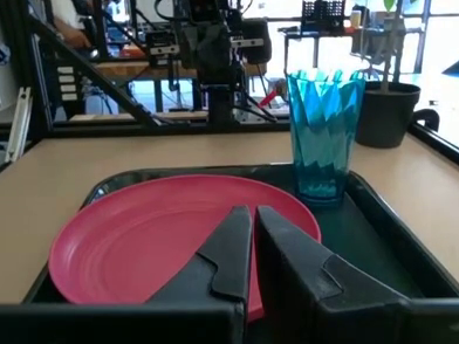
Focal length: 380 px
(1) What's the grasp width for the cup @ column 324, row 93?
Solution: 7.2 cm
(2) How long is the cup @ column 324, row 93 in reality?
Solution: 16.3 cm
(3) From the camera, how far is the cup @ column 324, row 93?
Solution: 42.4 cm
